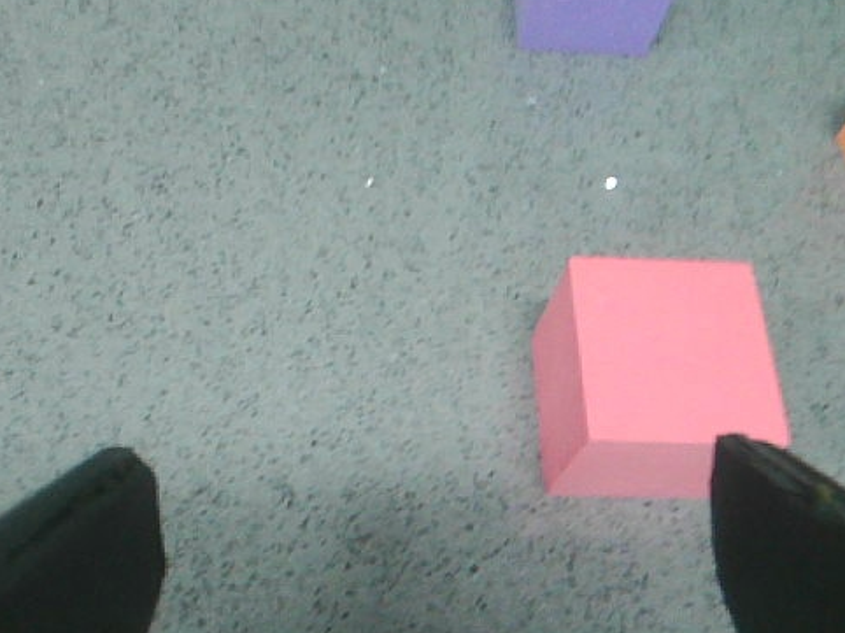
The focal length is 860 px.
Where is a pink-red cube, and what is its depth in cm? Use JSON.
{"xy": [651, 349], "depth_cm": 25.7}
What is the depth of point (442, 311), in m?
0.324
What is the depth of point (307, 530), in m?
0.282
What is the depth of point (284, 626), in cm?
26.8
